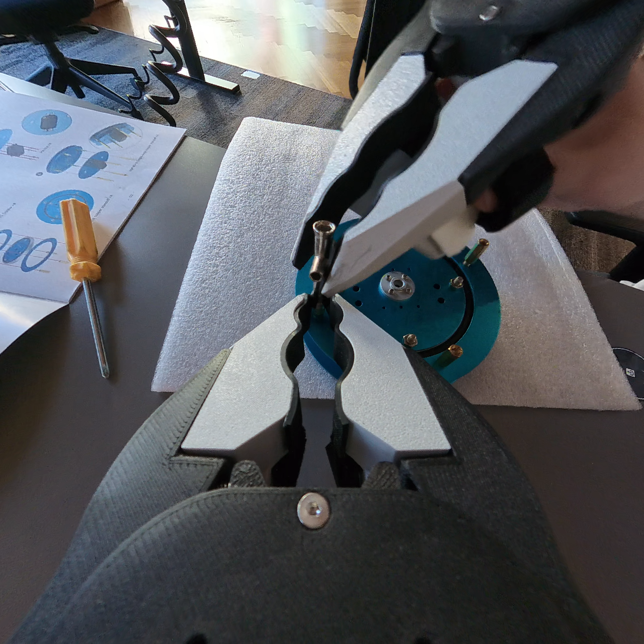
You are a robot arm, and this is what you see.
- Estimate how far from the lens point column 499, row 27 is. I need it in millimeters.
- 93 millimeters
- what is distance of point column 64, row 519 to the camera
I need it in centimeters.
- 12.9 centimeters
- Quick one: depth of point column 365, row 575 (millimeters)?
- 43 millimeters
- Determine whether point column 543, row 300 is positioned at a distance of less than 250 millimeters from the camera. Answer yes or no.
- yes
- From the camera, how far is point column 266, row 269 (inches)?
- 7.8 inches
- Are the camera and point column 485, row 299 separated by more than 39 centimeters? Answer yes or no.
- no
